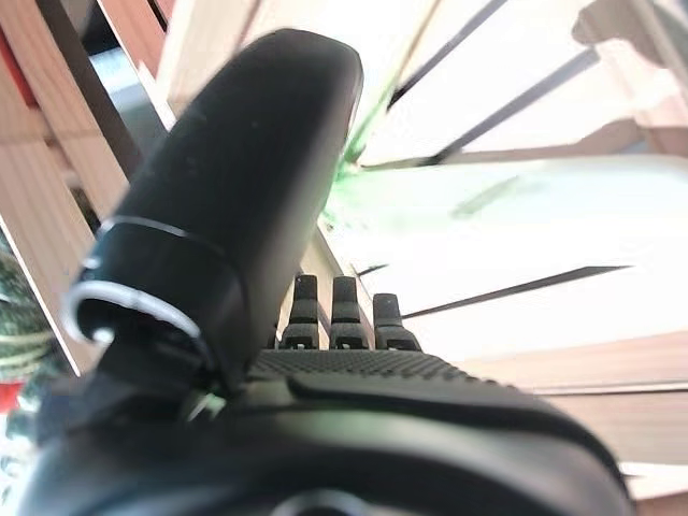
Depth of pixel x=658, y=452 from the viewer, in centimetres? Approximately 17.2 centimetres
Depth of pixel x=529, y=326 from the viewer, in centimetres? Approximately 31.5 centimetres
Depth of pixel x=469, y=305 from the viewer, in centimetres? Approximately 35.0 centimetres
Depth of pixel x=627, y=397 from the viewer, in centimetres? Approximately 21.6 centimetres
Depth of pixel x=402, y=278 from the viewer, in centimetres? Approximately 38.7 centimetres
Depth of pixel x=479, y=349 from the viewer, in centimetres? Approximately 35.9 centimetres
